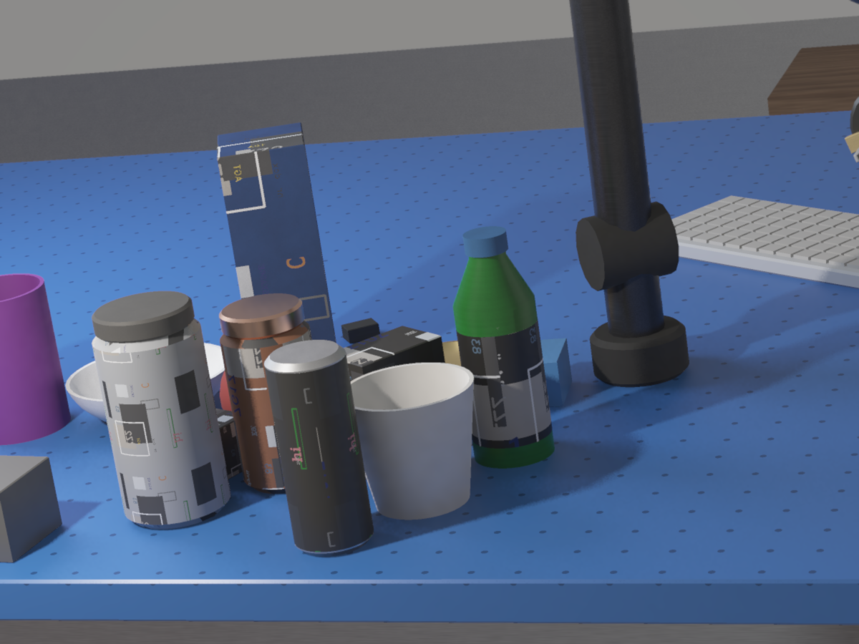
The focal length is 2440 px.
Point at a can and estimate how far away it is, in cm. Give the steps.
Location: (319, 447)
Endpoints: (302, 341), (337, 555)
Apparent span = sqrt((337 - 302)**2 + (555 - 341)**2) = 217 px
Real span ~ 14.1 cm
Distance from the camera = focal length * real span / apparent span = 2440 * 14.1 / 217 = 158.5 cm
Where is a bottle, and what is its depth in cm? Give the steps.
Location: (502, 355)
Endpoints: (483, 227), (516, 467)
Apparent span = sqrt((516 - 483)**2 + (467 - 227)**2) = 242 px
Real span ~ 16.9 cm
Distance from the camera = focal length * real span / apparent span = 2440 * 16.9 / 242 = 170.4 cm
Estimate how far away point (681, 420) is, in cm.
173.3
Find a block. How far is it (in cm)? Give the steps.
Location: (360, 330)
Endpoints: (343, 334), (378, 326)
Apparent span = sqrt((378 - 343)**2 + (334 - 326)**2) = 36 px
Real span ~ 3.0 cm
Distance from the camera = focal length * real span / apparent span = 2440 * 3.0 / 36 = 203.3 cm
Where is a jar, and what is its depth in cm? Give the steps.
Location: (159, 409)
Endpoints: (138, 293), (183, 526)
Apparent span = sqrt((183 - 138)**2 + (526 - 293)**2) = 237 px
Real span ~ 16.2 cm
Distance from the camera = focal length * real span / apparent span = 2440 * 16.2 / 237 = 166.8 cm
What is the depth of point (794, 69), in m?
3.195
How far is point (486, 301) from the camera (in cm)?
165.8
